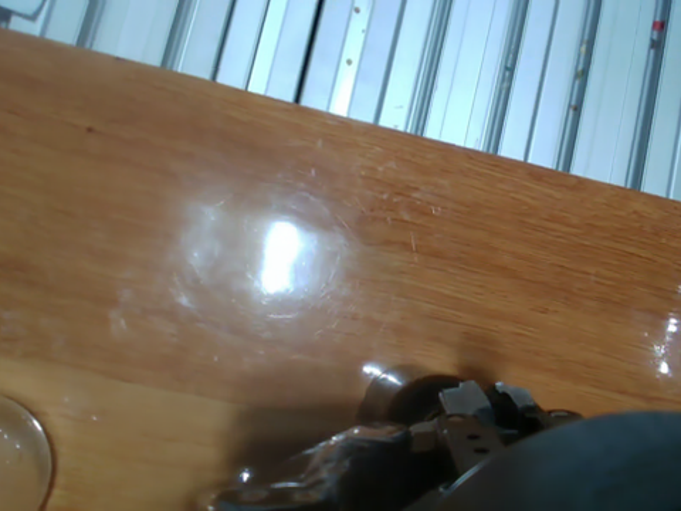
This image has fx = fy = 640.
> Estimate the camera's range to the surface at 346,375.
about 34.2 centimetres
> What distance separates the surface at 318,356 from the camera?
about 34.1 centimetres
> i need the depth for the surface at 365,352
about 34.4 centimetres
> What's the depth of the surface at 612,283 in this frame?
about 36.4 centimetres
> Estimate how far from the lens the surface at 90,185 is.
about 33.9 centimetres
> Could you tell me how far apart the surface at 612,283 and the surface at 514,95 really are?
about 12.3 centimetres
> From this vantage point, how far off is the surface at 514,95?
about 37.5 centimetres
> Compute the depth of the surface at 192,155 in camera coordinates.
about 34.7 centimetres
